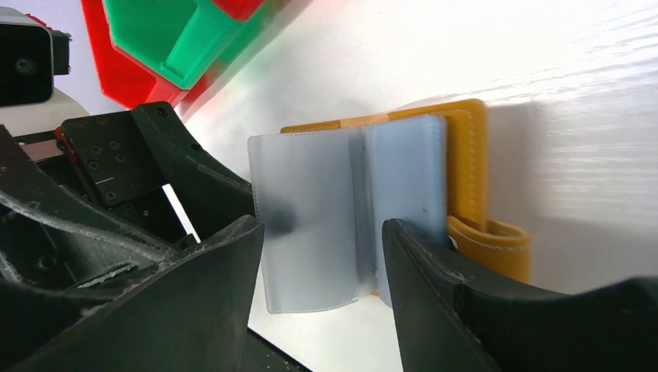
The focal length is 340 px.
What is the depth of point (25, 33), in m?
0.17
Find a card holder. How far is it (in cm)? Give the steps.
Position in the image: (346, 178)
Edges: (345, 128), (365, 294)
Size in pixels = sqrt((365 - 345)**2 + (294 - 128)**2) = 167 px
Physical size ~ 8.6 cm
Depth = focal length * physical size / size in pixels = 340 * 8.6 / 167 = 17.5 cm
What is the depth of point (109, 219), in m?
0.14
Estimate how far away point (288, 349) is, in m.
0.30
